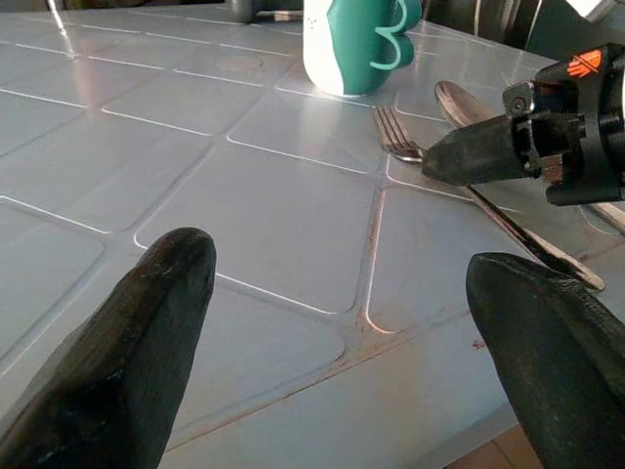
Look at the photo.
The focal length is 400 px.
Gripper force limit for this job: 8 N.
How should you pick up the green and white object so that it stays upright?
Grip its handle or sides, keeping it level.
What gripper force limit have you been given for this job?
8 N
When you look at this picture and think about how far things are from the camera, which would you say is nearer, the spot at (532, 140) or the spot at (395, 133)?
the spot at (532, 140)
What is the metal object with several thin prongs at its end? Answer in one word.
Fork
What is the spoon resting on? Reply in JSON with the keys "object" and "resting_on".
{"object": "spoon", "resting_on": "table"}
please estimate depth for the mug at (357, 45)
around 0.293 meters
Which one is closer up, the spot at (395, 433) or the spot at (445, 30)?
the spot at (395, 433)
